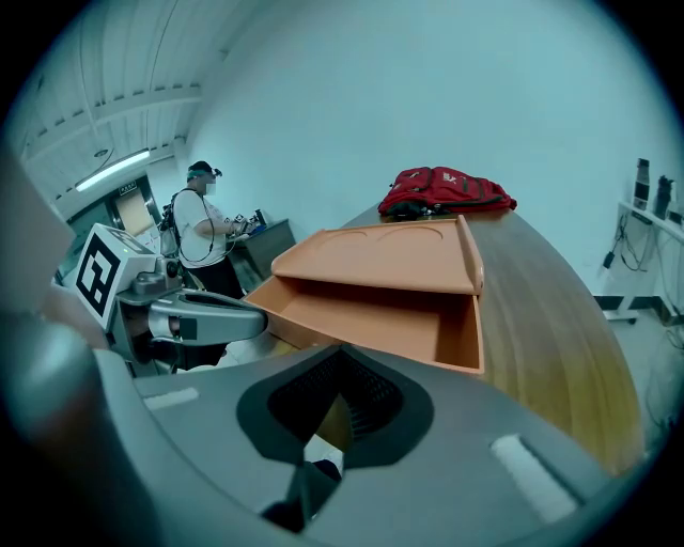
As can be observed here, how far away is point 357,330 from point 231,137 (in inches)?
80.08

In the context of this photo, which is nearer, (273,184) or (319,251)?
(319,251)

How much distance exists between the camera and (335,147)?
0.84 metres

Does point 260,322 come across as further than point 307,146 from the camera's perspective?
No

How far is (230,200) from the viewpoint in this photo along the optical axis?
170.5 centimetres

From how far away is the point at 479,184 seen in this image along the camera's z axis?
1.491ft

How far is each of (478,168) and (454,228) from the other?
74.7cm

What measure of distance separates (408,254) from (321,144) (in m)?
1.06

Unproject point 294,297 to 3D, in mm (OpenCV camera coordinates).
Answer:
(-77, 45, 248)

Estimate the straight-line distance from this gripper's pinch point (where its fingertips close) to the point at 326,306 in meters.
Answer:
0.11

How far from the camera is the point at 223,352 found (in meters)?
0.12

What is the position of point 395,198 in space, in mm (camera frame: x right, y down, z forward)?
(187, -253, 531)

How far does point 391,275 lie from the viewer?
0.14 meters

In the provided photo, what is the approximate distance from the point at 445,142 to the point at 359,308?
0.87m

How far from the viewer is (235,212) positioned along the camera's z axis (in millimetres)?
1782

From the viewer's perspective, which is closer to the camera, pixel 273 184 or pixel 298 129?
pixel 298 129

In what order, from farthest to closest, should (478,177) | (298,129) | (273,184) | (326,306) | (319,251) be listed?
(273,184)
(298,129)
(478,177)
(319,251)
(326,306)

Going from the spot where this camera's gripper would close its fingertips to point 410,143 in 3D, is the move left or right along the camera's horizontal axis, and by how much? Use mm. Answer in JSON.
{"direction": "right", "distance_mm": 343}

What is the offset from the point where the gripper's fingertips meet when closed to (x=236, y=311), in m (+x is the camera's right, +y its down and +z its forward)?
(-0.087, -0.016, 0.019)

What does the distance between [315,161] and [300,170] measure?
15.2 centimetres

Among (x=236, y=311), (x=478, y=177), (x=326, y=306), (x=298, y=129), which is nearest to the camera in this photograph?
(x=236, y=311)

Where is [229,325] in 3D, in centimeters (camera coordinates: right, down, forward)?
(-9.5, 4.7, 11.5)

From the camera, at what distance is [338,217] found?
112.1cm

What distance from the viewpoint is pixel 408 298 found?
0.18 metres

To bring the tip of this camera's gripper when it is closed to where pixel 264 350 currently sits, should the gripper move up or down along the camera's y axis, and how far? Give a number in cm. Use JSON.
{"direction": "down", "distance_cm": 4.9}

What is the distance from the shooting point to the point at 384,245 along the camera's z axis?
7.54 inches

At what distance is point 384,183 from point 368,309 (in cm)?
86.3
